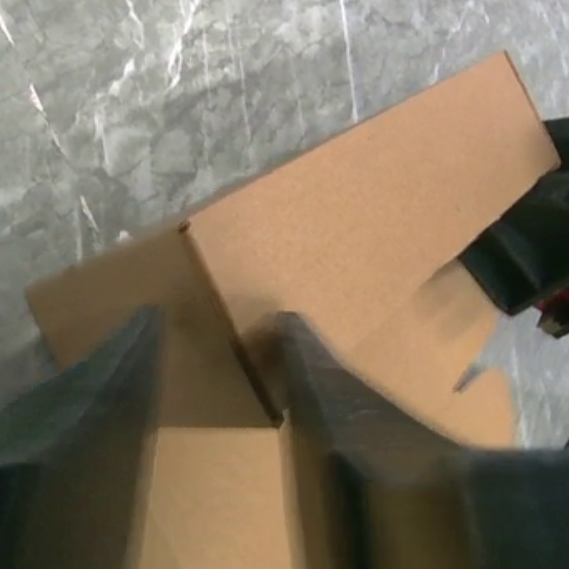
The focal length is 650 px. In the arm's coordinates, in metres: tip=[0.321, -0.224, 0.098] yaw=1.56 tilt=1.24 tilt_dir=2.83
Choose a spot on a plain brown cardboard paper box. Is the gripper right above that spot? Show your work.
Plain brown cardboard paper box: at (343, 238)
Spot straight below the gripper: (218, 324)
Offset right in the image ~ 0.037 m
Offset up in the image ~ 0.025 m
Image right, in the arm's axes = (cos(yaw), sin(yaw)) = (cos(1.56), sin(1.56)) = (0.011, 1.000)
Image up, in the arm's axes = (-sin(yaw), cos(yaw)) = (-1.000, 0.011)
Move = offset right * image right + offset up * image up = 0.037 * (0.011, 1.000) + 0.025 * (-1.000, 0.011) = (-0.025, 0.037) m
Target = tip + move = (0.321, -0.224) + (-0.025, 0.037) = (0.296, -0.187) m
Distance to move = sqrt((-0.025)**2 + 0.037**2) = 0.045 m
Lined up (within 0.02 m)? 0.045 >= 0.02, so no
